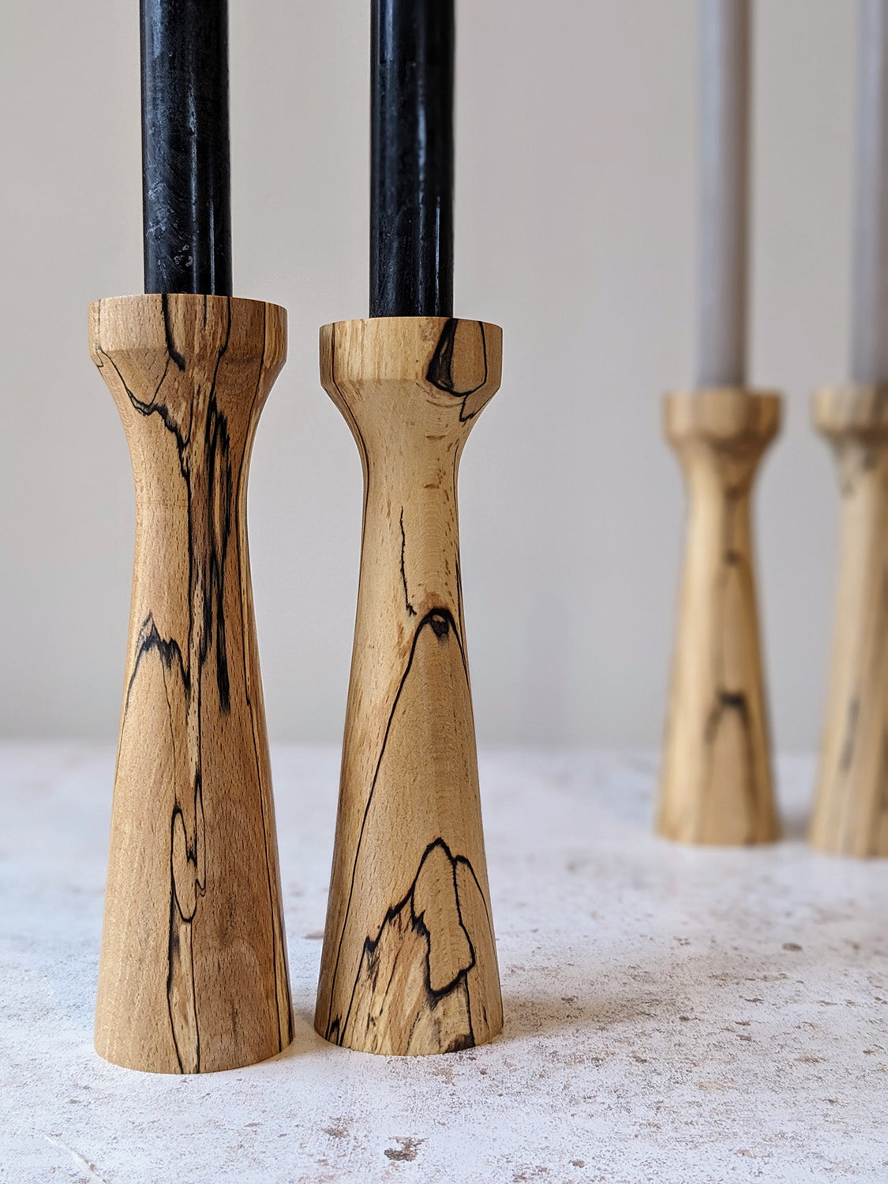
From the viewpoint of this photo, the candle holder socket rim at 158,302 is 442mm away.
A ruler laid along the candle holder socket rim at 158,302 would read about 48mm.
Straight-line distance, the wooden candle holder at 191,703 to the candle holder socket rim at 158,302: 102mm.
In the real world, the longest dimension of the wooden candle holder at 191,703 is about 199mm.
